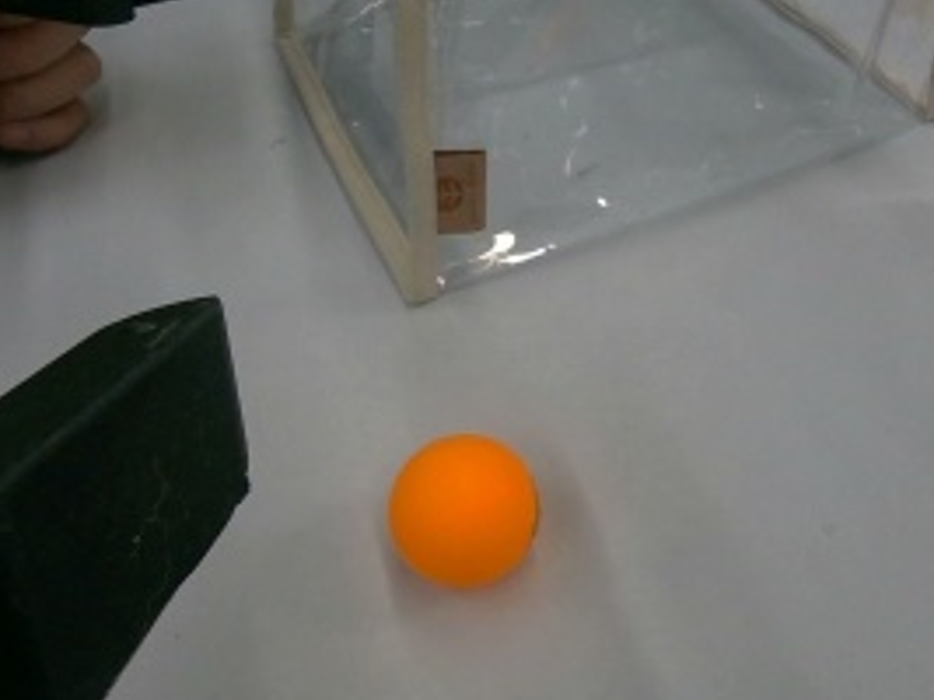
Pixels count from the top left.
How wide is the ball located at (460, 505) from the gripper's point of view? Answer in inches. Digits only.
1.5
Which one is more in the foreground, the ball located at (460, 505) or the small tan label located at (460, 194)?
ball
